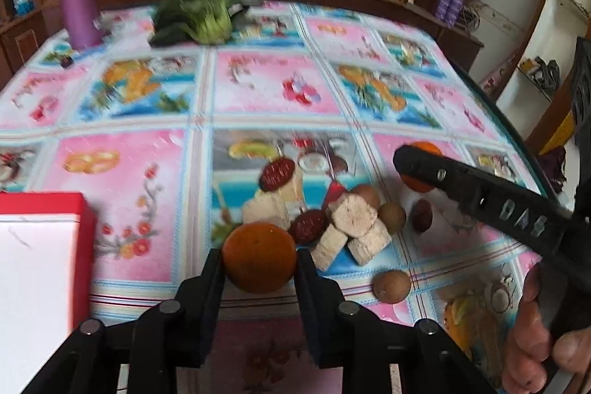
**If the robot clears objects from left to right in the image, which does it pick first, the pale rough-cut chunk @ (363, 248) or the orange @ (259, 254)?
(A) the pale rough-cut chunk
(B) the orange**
(B)

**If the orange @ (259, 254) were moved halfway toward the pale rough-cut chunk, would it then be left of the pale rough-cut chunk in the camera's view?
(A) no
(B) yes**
(B)

